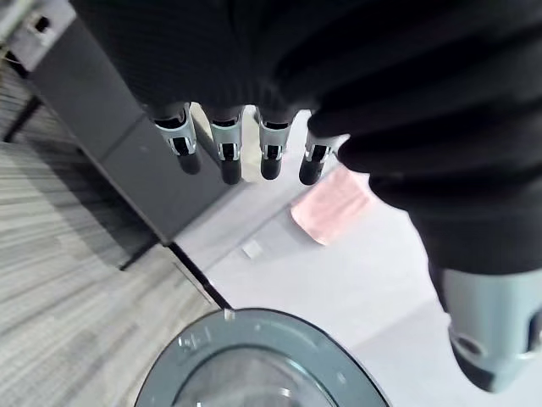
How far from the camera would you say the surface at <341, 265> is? 1340 mm
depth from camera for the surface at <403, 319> 1283 mm
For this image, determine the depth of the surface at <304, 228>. 1232 mm
